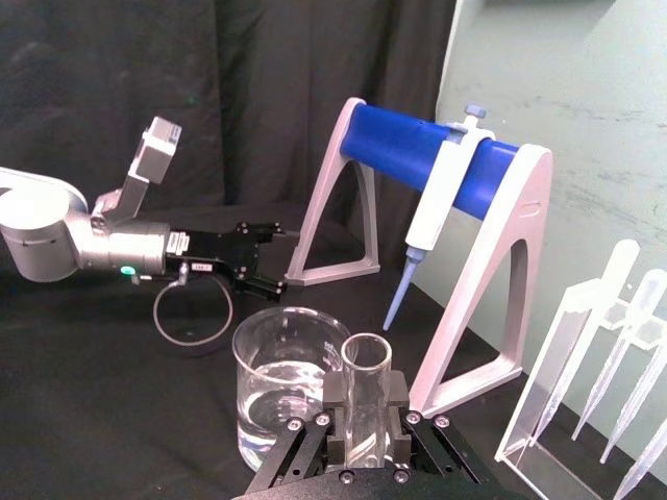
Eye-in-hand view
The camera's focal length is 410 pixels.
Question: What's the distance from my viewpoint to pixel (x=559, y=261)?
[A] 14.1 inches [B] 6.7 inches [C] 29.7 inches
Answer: C

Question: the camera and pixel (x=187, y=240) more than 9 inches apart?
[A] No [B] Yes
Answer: B

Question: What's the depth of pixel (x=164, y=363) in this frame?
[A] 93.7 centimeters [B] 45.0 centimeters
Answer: B

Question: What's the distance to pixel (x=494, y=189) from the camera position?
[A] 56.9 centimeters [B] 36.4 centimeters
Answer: B

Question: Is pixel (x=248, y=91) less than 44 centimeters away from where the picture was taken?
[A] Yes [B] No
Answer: B

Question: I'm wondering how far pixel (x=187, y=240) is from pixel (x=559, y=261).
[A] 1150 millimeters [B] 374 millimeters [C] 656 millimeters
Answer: C

